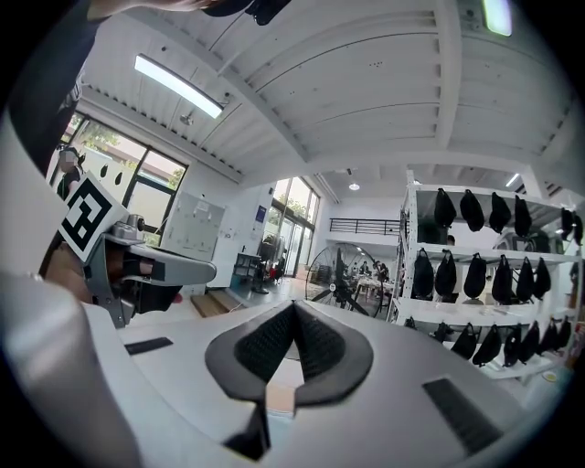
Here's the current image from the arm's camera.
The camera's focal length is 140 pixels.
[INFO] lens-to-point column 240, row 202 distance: 3.31 m.
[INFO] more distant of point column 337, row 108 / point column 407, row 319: Point column 337, row 108.
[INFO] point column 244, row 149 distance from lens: 2.27 m.
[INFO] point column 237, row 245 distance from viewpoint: 2.93 m.
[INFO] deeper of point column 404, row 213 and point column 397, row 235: Point column 397, row 235.
